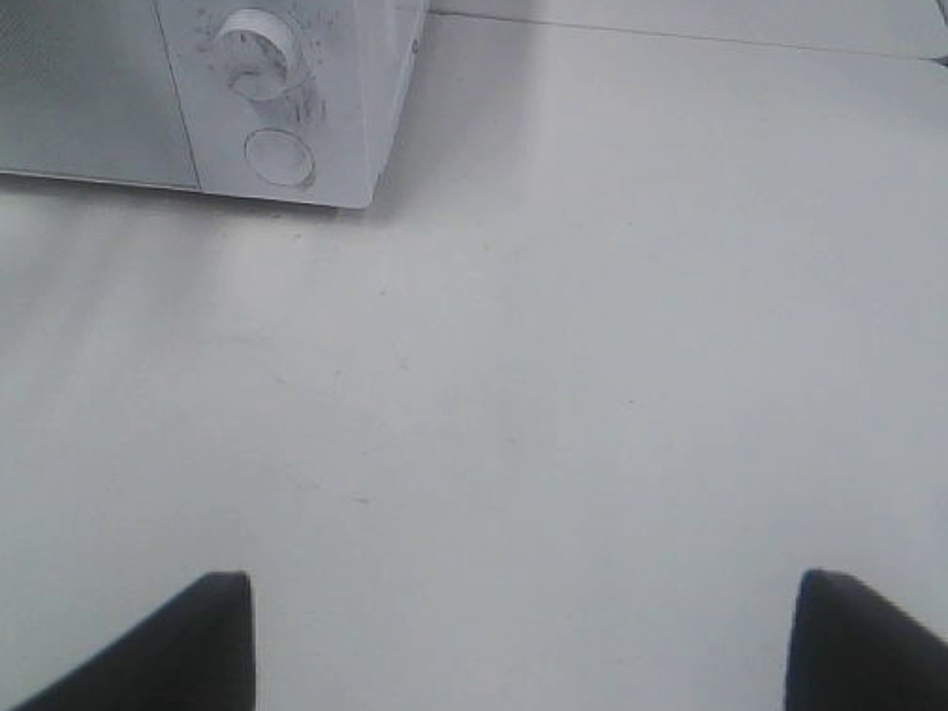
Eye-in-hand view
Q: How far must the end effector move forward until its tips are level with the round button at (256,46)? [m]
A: Roughly 0.36 metres.
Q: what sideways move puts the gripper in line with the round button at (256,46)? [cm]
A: 11 centimetres left.
